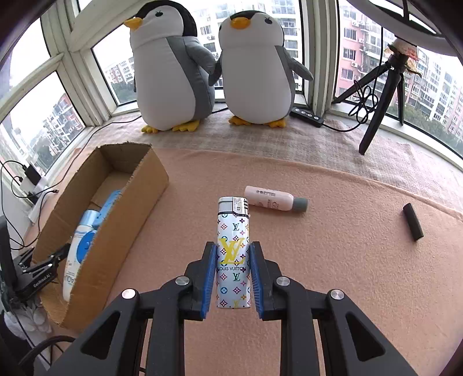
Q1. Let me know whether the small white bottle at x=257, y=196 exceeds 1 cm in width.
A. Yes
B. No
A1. A

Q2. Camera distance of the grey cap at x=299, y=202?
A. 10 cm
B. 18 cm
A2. B

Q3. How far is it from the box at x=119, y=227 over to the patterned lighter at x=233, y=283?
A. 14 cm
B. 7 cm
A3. A

